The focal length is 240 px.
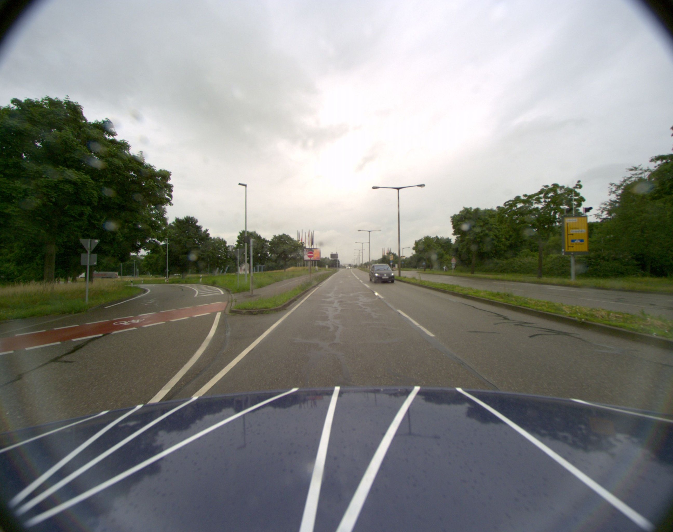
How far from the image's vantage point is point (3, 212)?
10.1m

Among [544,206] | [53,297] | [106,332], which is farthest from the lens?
[544,206]

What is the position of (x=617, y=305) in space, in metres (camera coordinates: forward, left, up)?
(9.33, -11.04, -1.44)

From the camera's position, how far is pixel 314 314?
8359mm

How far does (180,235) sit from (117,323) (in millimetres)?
53653

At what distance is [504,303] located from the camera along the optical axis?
26.8 ft

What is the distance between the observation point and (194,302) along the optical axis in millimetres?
12968

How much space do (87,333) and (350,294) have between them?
1039 centimetres

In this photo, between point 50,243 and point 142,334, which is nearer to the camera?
point 142,334

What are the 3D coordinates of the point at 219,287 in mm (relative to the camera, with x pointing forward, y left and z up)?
(23482, 11741, -1855)

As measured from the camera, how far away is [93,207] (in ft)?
47.8

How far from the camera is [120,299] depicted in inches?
598

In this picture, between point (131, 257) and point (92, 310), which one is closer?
point (92, 310)

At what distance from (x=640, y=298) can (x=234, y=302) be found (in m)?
20.5

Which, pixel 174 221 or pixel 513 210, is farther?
pixel 174 221

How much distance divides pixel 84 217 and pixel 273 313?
12261mm

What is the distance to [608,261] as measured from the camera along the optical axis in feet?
74.6

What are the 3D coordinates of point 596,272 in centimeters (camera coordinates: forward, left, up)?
(2298, -2510, -41)

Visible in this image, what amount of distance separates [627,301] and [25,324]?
23926 millimetres

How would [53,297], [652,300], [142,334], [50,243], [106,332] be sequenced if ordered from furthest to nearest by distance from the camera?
[50,243]
[53,297]
[652,300]
[106,332]
[142,334]

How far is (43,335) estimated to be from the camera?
712 centimetres

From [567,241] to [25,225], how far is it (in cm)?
3410

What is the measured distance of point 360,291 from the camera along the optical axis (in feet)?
49.2
